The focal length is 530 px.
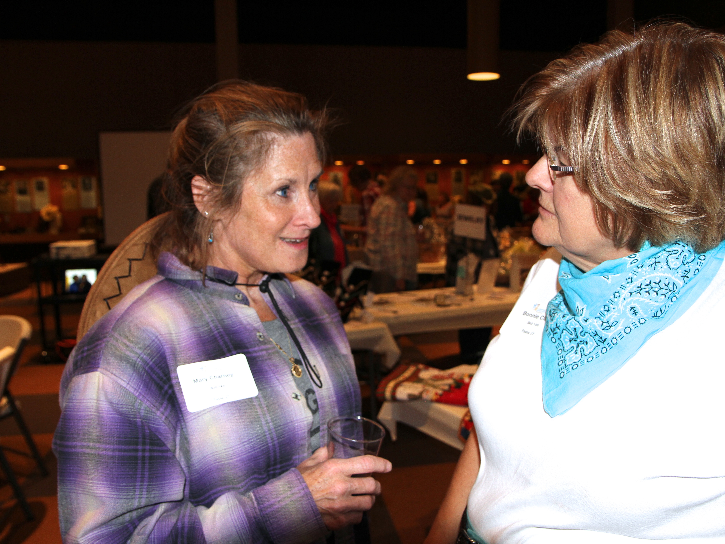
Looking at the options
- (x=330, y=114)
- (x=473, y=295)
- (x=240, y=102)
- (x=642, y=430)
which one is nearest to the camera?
(x=642, y=430)

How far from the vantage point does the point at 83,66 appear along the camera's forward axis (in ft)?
28.9

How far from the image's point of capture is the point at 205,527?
1019 millimetres

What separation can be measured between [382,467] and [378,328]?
8.54ft

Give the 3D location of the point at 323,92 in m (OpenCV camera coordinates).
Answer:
(-0.69, -3.19, 9.47)

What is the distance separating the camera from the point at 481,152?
10.3m

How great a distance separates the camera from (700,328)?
841 millimetres

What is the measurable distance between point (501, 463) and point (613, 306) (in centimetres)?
38

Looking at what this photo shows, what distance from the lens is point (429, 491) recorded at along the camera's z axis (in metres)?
3.21

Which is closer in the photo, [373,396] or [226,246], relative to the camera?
[226,246]

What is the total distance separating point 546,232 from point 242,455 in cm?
75

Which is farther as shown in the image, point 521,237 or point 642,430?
point 521,237

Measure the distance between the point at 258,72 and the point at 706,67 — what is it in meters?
9.23

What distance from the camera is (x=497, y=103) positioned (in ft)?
33.3

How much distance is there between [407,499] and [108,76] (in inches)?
336

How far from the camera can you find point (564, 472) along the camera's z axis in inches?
36.2

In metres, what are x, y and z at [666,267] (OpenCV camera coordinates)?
(0.52, -0.01, 0.90)

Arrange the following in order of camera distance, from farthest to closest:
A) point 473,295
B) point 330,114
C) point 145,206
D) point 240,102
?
point 145,206, point 473,295, point 330,114, point 240,102

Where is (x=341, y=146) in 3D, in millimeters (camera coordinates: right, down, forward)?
(-369, -2272, 9668)

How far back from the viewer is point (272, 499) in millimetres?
1069

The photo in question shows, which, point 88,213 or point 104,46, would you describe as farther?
point 88,213

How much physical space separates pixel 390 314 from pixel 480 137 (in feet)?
23.8

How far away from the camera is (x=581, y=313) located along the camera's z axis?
38.7 inches
